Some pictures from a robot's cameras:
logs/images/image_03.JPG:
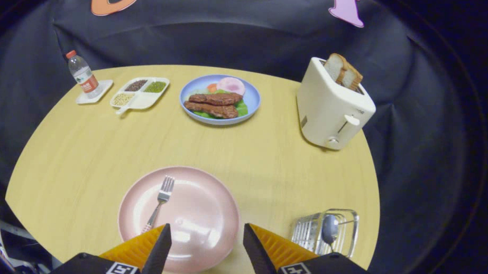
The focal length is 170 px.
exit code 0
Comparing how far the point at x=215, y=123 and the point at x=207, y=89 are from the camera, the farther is the point at x=207, y=89.
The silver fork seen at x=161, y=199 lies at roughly 25 centimeters from the camera.
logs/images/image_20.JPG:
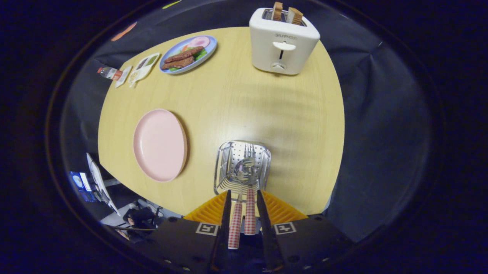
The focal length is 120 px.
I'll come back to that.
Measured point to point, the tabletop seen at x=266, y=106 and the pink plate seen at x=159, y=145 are 31 centimeters apart.
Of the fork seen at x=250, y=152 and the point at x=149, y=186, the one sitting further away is the point at x=149, y=186.
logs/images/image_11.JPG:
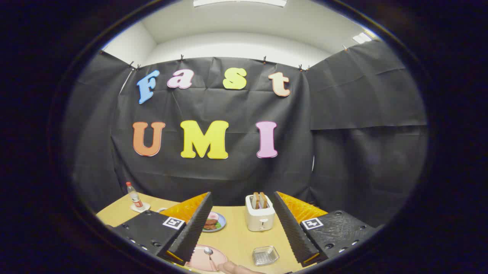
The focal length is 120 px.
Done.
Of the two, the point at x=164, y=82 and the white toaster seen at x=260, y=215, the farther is the point at x=164, y=82.
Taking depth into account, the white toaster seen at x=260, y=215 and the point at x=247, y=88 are 98 centimeters apart.
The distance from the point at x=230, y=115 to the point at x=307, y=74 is 92 centimeters.
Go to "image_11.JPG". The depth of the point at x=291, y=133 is 94 centimeters.
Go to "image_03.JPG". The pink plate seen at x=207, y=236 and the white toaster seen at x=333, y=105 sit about 35 centimeters from each other.
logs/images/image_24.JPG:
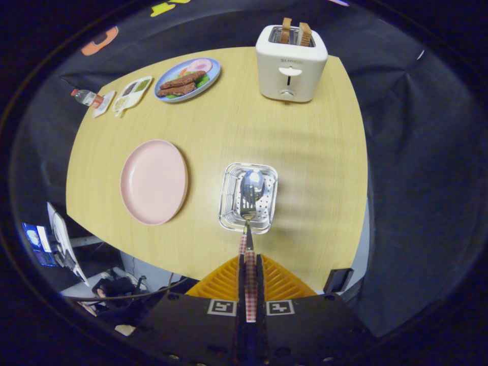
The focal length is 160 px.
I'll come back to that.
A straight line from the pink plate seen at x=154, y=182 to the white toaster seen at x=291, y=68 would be 40 centimeters long.
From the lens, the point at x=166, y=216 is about 33 centimeters away.
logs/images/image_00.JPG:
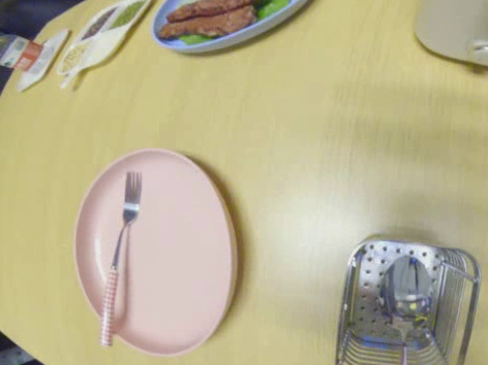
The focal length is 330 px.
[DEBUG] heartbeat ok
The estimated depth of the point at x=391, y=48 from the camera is 29 centimeters.
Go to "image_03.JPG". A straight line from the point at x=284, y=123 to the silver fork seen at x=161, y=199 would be 35 centimeters long.
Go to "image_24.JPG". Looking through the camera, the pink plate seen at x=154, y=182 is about 35 centimeters away.
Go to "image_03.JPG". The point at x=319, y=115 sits 34 centimeters from the camera.
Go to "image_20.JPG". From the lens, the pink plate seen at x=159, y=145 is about 28 centimeters away.
